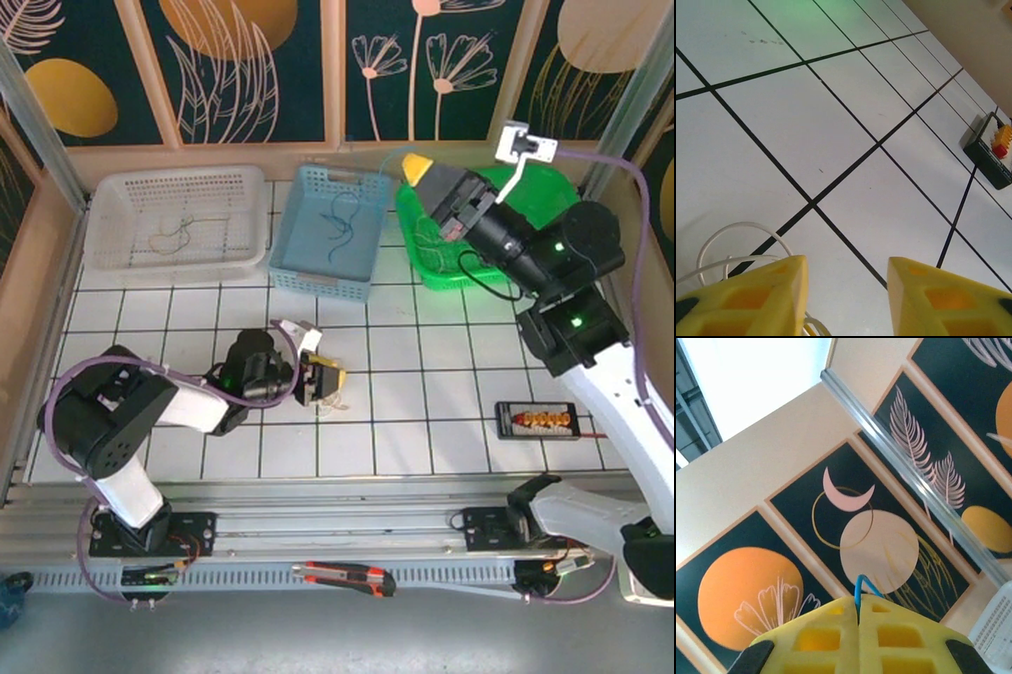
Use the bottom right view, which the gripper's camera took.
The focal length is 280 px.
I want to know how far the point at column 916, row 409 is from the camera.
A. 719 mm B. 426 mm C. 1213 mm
A
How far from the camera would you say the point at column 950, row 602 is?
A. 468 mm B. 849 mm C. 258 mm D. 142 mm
B
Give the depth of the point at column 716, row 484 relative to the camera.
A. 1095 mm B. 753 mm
B
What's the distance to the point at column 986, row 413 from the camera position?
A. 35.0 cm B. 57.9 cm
B
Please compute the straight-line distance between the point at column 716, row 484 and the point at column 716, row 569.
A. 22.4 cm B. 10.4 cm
A
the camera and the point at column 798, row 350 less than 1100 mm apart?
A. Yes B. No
B
